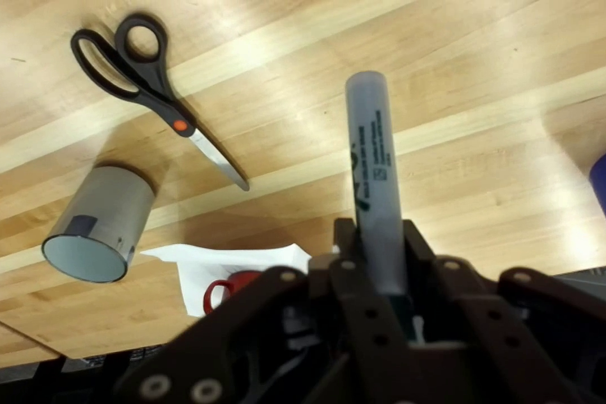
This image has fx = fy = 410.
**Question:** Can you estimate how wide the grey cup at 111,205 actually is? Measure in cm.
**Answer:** 6.9 centimetres.

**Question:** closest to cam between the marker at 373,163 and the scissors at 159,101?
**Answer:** The marker.

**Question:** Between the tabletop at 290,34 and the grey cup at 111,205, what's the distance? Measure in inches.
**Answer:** 8.5 inches.

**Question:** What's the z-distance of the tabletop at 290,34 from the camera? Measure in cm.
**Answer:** 30.6 centimetres.

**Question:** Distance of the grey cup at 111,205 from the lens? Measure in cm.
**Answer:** 37.0 centimetres.

